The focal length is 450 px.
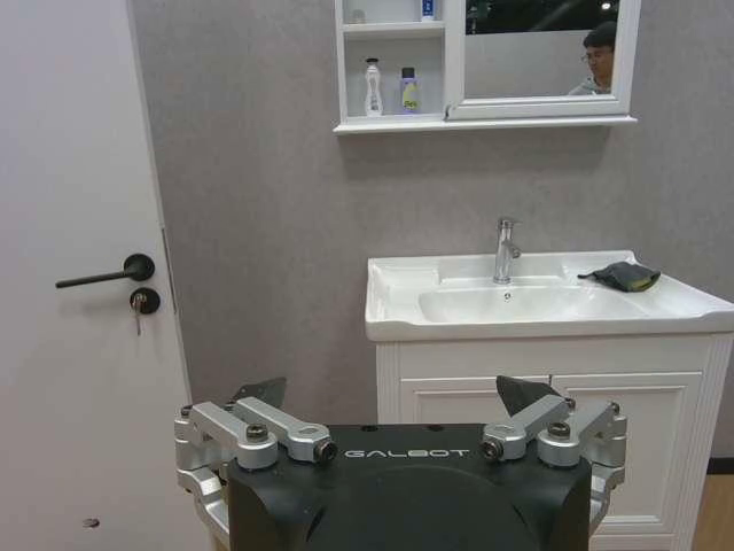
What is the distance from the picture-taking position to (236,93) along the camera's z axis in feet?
4.16

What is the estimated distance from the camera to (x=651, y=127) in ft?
4.19

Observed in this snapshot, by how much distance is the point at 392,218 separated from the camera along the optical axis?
53.19 inches

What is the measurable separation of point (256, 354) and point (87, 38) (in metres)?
0.98

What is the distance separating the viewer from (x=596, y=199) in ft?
4.37

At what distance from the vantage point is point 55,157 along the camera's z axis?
765 millimetres

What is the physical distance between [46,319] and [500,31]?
121.1 centimetres

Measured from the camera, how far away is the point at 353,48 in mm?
1232

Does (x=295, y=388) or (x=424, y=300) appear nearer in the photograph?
(x=424, y=300)

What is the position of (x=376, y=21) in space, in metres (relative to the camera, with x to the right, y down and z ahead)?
(0.019, -0.691, 1.195)

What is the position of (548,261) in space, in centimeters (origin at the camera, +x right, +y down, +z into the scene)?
(53.9, -5.8, 135.1)

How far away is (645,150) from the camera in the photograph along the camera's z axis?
1.29 m

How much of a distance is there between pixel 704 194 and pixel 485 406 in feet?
3.17

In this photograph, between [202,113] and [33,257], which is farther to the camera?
[202,113]

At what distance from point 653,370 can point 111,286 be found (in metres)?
1.12

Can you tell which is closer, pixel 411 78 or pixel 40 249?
pixel 40 249

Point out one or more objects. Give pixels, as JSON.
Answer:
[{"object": "basin", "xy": [403, 316]}]

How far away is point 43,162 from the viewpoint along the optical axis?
2.505ft
